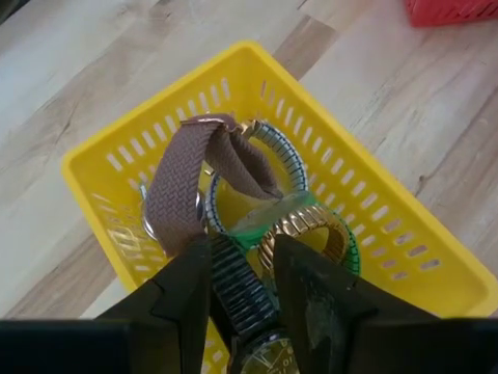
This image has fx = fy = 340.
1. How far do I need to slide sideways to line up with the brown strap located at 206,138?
left by 0.5 inches
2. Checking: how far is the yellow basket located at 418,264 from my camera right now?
5.6 inches
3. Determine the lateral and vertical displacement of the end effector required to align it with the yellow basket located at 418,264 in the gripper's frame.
right by 3.0 inches, down by 0.9 inches
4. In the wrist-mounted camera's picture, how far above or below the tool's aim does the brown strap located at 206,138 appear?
up by 1.2 inches
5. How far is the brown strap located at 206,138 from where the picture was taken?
5.1 inches
